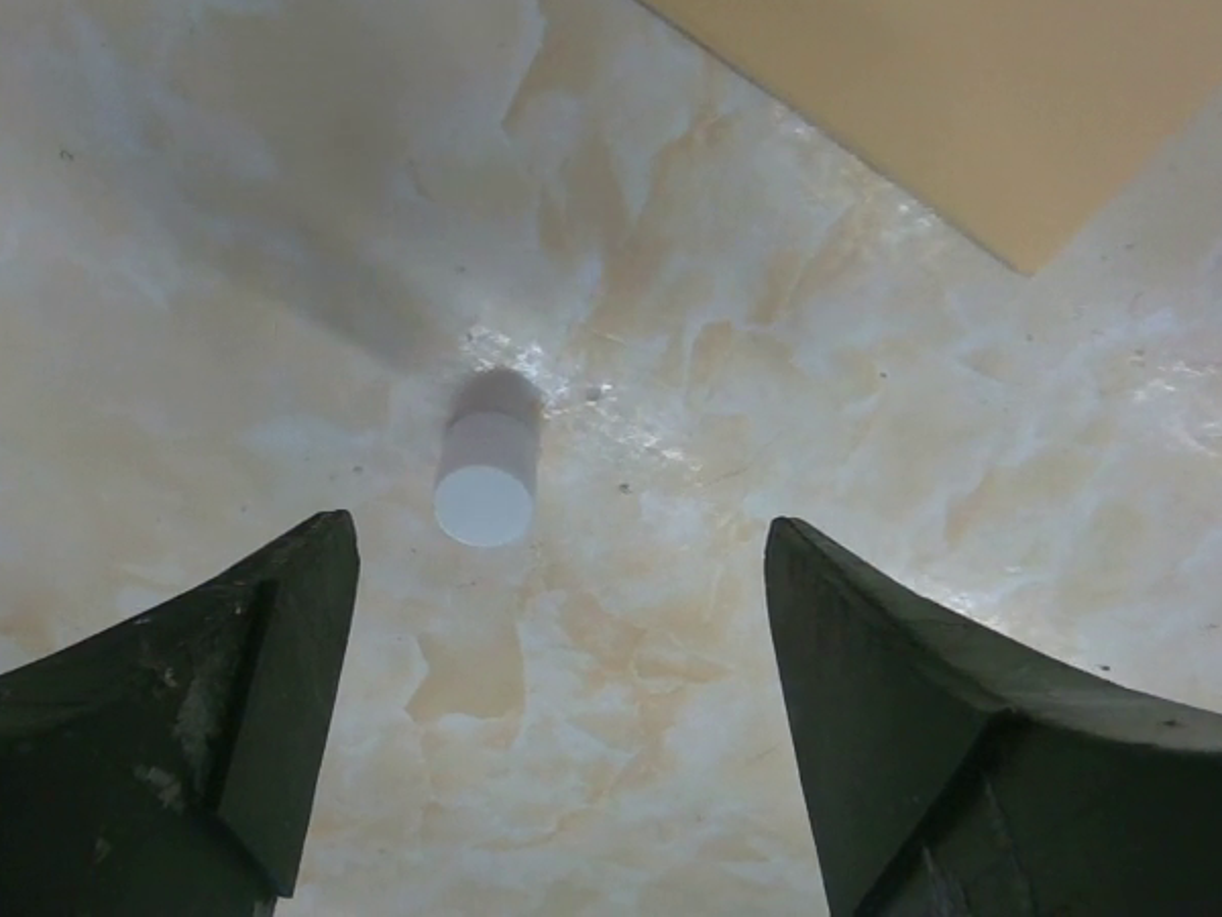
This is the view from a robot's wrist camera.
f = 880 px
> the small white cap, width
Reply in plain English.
Maybe 0.018 m.
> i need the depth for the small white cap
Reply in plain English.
That's 0.167 m.
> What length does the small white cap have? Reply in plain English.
Maybe 0.027 m.
